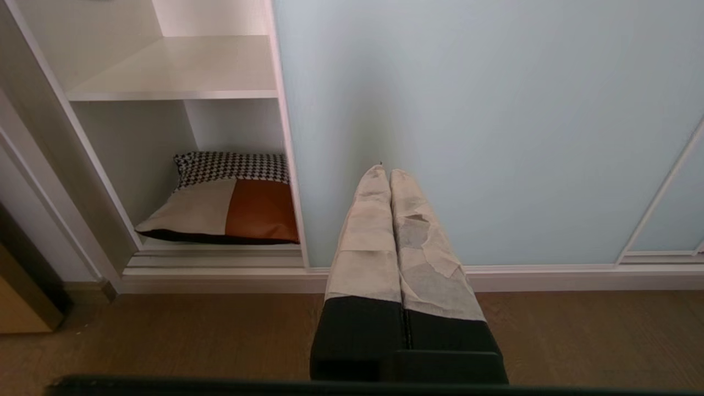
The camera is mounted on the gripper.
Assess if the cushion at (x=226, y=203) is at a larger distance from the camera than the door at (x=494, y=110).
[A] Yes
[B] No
A

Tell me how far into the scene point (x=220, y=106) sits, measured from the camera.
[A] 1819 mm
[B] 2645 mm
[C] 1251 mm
C

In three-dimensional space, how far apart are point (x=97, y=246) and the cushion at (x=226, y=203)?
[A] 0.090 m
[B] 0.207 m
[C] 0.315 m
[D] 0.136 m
C

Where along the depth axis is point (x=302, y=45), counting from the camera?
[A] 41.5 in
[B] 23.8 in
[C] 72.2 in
B

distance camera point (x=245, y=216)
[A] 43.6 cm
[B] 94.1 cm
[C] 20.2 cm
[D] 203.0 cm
B

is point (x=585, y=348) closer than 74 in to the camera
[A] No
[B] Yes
B

